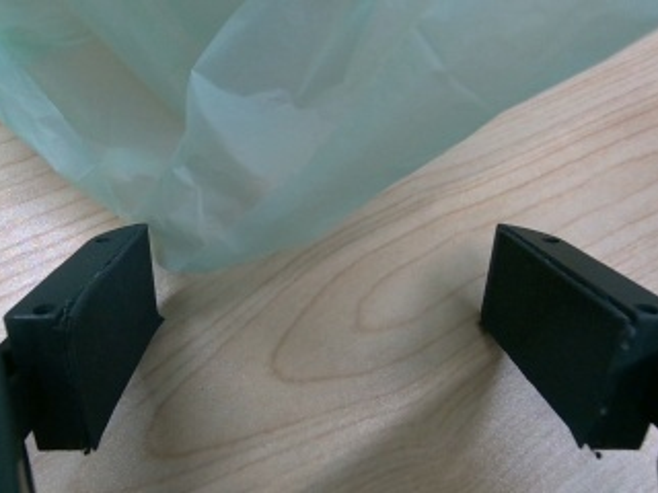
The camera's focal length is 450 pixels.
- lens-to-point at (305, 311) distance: 0.104 metres.
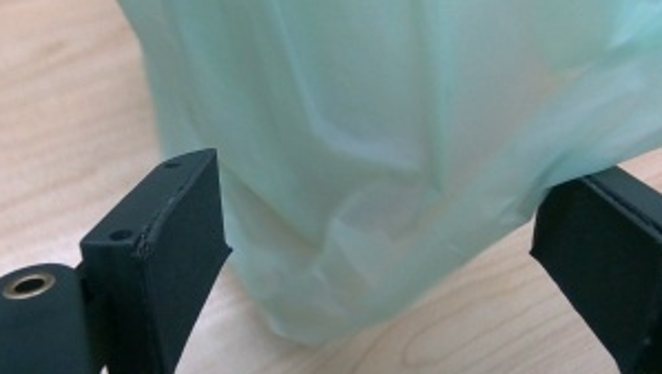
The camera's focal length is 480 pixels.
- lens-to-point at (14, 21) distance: 0.271 metres.
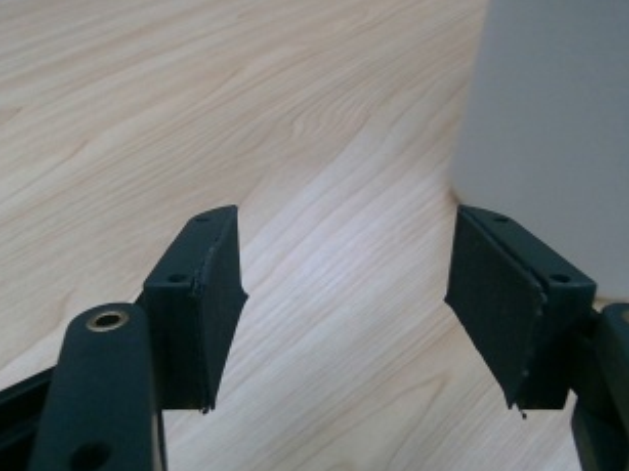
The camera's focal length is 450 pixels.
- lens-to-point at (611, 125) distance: 0.141 metres.
